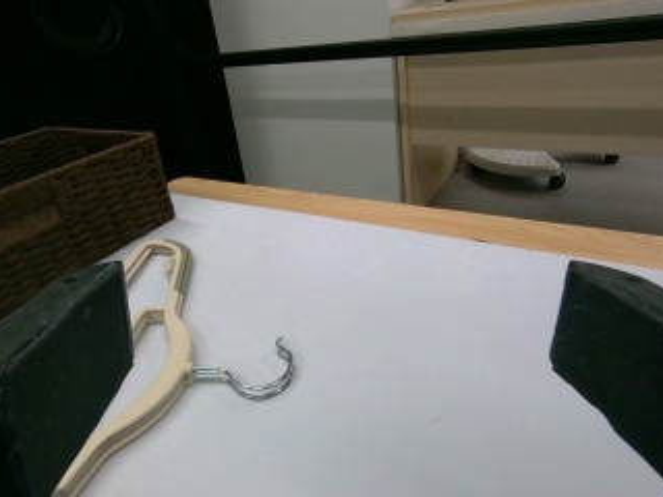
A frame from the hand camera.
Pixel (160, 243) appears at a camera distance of 52 cm.
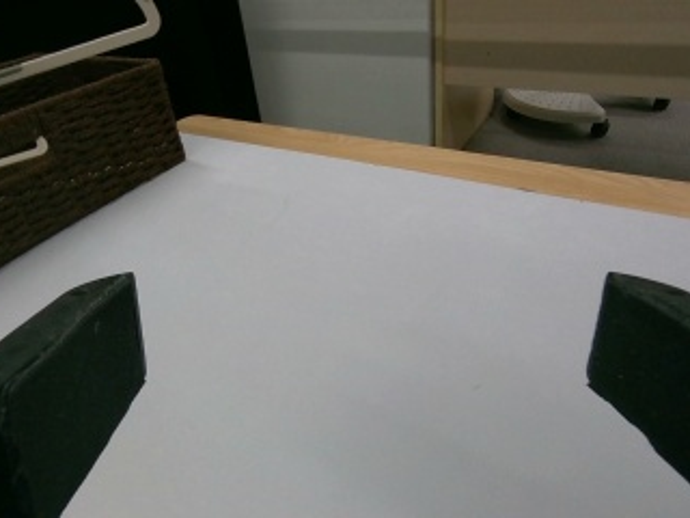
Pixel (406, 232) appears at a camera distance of 40 cm.
